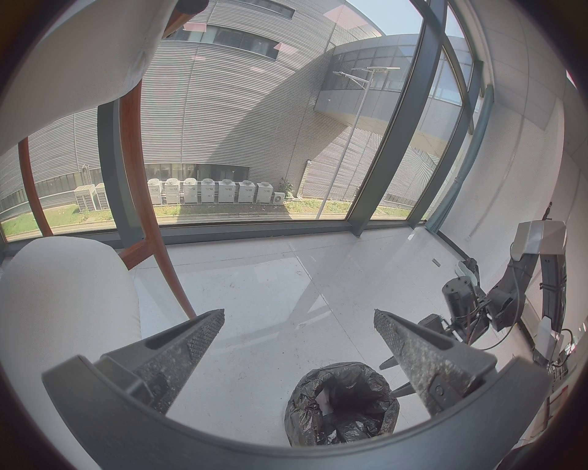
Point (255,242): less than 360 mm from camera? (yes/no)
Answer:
No.
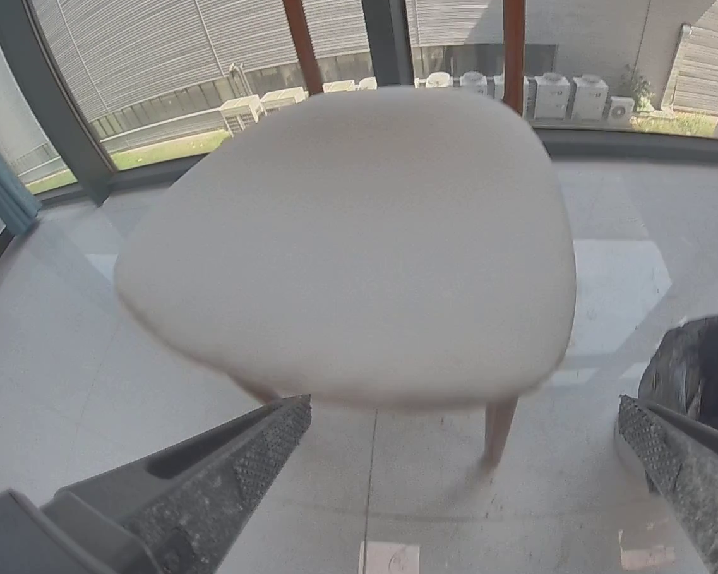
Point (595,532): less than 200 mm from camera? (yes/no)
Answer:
No.
